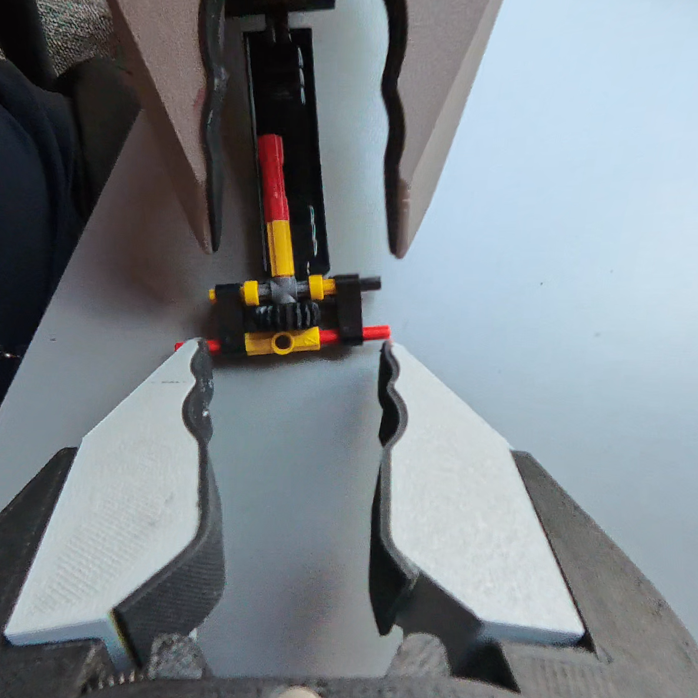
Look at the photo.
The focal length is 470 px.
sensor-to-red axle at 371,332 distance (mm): 158
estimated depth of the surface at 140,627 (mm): 58
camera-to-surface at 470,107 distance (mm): 193
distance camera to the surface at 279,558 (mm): 144
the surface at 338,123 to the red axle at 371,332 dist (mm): 84
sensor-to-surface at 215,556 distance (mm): 73
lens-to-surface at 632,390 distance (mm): 171
